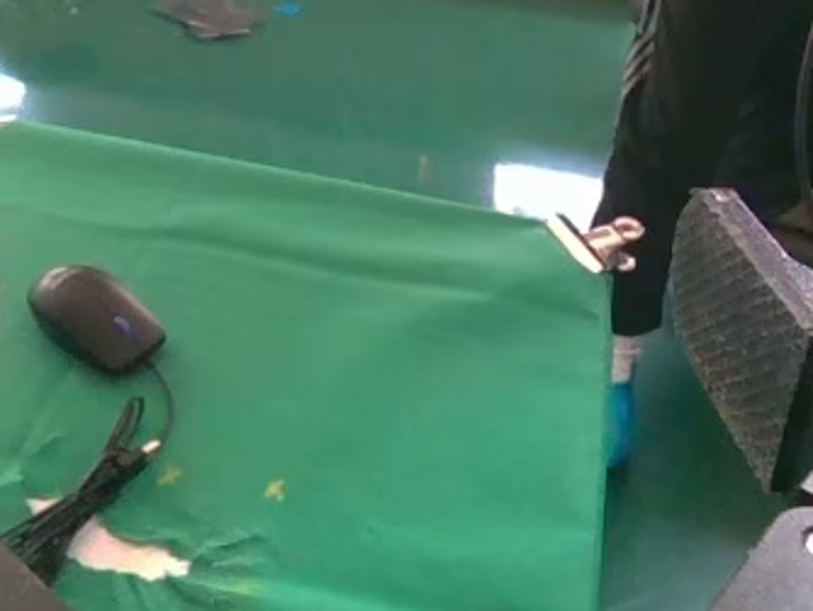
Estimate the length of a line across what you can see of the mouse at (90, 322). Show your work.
Real size ~ 6.0 cm
Opposite edges: (64, 349), (126, 287)
Size in pixels = sqrt((126 - 64)**2 + (349 - 287)**2) = 88 px
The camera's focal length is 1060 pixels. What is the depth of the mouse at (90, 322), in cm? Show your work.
Distance from the camera = focal length * real size / size in pixels = 1060 * 6.0 / 88 = 72.3 cm
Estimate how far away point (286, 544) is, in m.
0.609
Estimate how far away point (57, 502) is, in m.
0.618
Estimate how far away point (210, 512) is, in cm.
62.4
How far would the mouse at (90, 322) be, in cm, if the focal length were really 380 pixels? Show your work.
Distance from the camera = focal length * real size / size in pixels = 380 * 6.0 / 88 = 25.9 cm
